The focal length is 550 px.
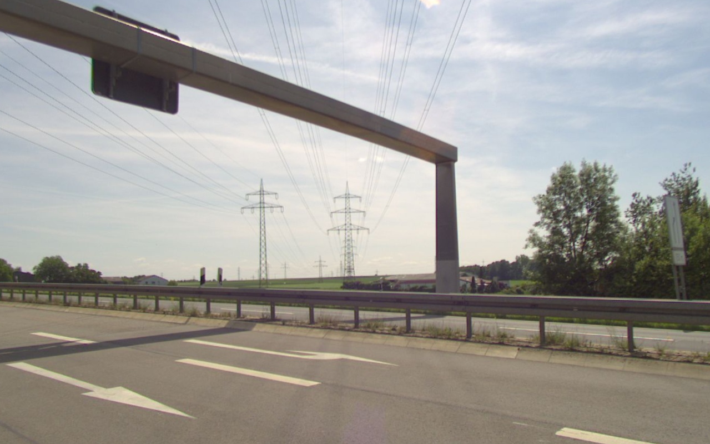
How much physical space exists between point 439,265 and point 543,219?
1823 centimetres

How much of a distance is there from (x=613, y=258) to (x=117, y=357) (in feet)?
122

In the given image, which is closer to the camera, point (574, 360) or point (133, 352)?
point (574, 360)

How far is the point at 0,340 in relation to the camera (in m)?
11.4

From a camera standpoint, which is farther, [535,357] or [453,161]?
[453,161]

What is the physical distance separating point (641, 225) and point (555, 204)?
6292 millimetres

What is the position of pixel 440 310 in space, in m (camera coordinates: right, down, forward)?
(1.54, 1.56, 9.98)

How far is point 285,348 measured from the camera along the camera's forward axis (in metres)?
9.69

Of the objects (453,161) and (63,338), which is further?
(453,161)

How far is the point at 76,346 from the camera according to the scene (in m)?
10.4

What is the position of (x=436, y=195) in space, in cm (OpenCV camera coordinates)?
(329, -102, 2288)

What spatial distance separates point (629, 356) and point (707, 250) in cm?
2898

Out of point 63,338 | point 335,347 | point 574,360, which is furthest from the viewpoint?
point 63,338

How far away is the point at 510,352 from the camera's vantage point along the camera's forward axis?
861 centimetres

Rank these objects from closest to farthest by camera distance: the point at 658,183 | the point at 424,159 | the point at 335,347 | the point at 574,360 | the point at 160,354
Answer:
1. the point at 574,360
2. the point at 160,354
3. the point at 335,347
4. the point at 424,159
5. the point at 658,183

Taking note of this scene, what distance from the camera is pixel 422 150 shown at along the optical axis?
69.0ft

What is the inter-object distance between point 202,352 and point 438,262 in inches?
568

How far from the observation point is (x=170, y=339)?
448 inches

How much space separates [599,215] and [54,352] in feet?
112

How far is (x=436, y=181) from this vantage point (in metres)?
22.9

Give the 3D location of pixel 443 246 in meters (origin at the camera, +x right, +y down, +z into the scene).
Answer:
(3.55, 0.97, 22.52)

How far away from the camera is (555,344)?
8.87m

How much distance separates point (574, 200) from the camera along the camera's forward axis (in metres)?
36.5
